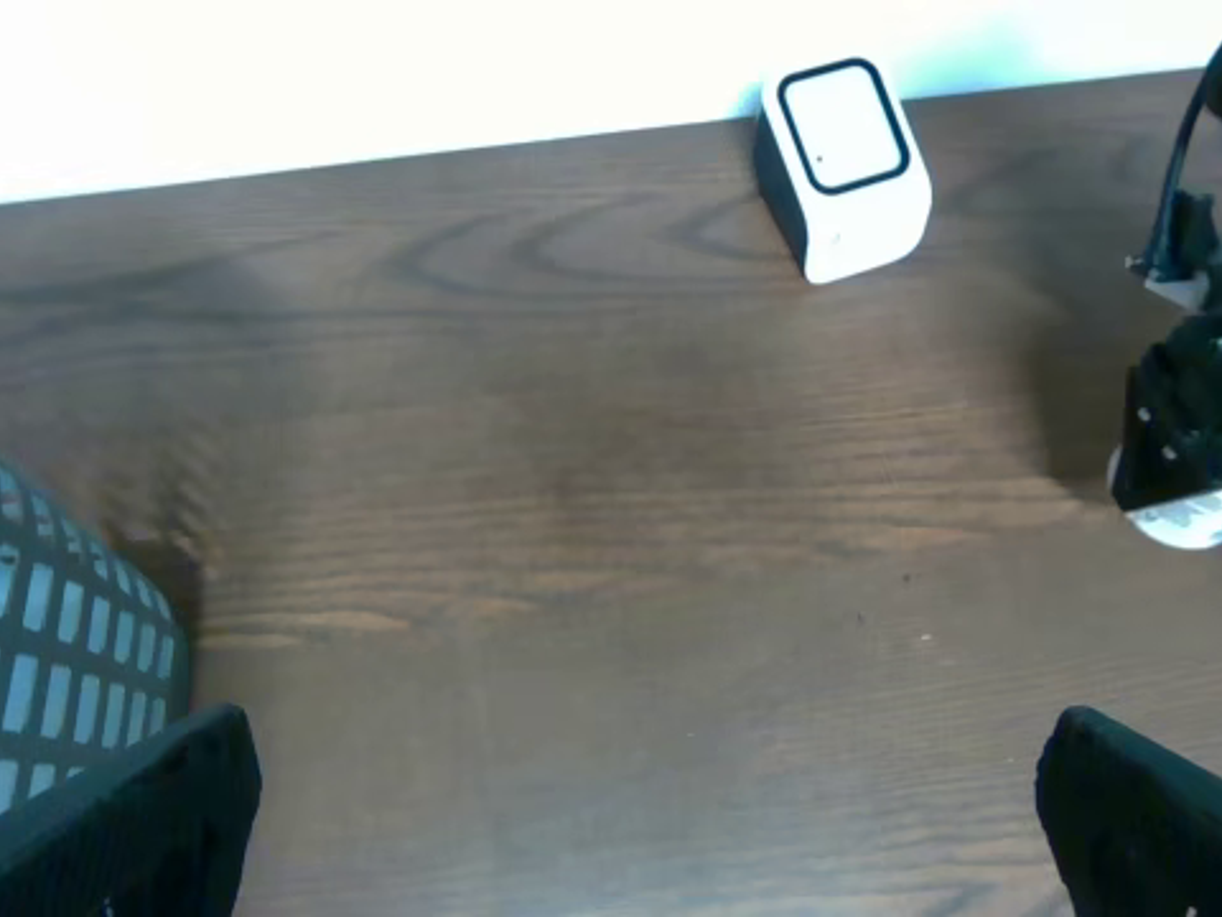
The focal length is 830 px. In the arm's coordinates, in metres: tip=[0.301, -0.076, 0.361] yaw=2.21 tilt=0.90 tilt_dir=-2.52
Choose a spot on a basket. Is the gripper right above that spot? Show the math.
Basket: at (6, 658)
Going straight down, the gripper lands at: (621, 827)
Gap right in the picture ≈ -0.218 m
Gap up in the picture ≈ 0.046 m
Picture right, in the arm's axes = (cos(yaw), sin(yaw)) = (cos(2.21), sin(2.21)) = (-0.597, 0.803)
Picture up, in the arm's axes = (-sin(yaw), cos(yaw)) = (-0.803, -0.597)
Move = gap right × picture right + gap up × picture up = -0.218 × (-0.597, 0.803) + 0.046 × (-0.803, -0.597) = (0.093, -0.203) m
New position = tip + move = (0.301, -0.076) + (0.093, -0.203) = (0.394, -0.279) m
Length of the move = √(0.093² + (-0.203)²) = 0.223 m
Lined up (within 0.02 m)? 0.223 ≥ 0.02, so no
